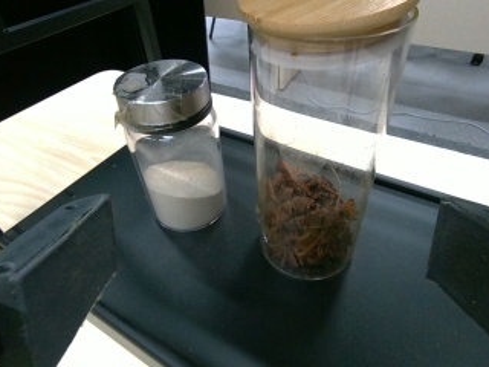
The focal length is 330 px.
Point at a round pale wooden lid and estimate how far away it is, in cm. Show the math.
Location: (295, 19)
Opposite edges: (245, 19), (399, 19)
Apparent span = 399 - 245 = 154 px
Real span: about 5.1 cm
Depth = focal length * real span / apparent span = 330 * 5.1 / 154 = 10.9 cm
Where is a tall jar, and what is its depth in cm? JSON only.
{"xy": [329, 46], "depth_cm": 11.0}
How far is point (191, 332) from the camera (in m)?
0.19
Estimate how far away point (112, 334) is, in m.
0.20
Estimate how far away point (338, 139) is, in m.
0.14
